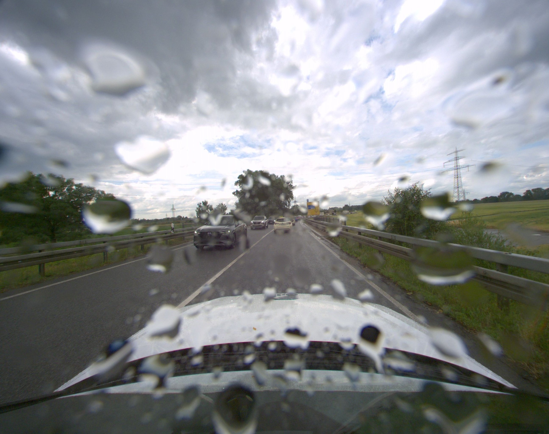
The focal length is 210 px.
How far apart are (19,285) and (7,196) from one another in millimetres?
26082

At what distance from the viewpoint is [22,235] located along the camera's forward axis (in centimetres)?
2053

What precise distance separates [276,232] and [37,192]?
2660cm

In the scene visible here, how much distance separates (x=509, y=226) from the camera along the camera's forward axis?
142ft

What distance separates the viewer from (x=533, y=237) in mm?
32112

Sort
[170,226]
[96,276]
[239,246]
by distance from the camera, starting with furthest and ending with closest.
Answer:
[170,226], [239,246], [96,276]

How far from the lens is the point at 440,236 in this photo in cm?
803

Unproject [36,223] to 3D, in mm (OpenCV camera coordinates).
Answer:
(-25731, 835, 21828)

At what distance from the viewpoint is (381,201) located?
9.61 meters

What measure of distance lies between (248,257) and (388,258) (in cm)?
491

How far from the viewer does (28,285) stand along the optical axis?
505cm

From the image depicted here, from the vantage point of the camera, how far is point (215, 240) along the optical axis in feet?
34.3

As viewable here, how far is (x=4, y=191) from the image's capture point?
68.9 feet

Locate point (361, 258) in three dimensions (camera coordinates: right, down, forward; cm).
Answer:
(275, 138, 682)

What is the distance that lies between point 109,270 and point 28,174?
30.5m

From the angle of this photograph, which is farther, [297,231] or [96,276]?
[297,231]

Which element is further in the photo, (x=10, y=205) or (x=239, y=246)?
(x=10, y=205)

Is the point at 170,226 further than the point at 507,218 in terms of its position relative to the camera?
No

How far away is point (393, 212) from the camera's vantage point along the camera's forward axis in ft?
30.4

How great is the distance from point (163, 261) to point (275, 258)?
159 inches

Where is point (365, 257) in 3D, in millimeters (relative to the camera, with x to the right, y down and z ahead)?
(2780, 1317, 6588)

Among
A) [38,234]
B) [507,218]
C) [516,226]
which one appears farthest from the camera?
[507,218]

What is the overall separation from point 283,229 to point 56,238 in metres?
24.7
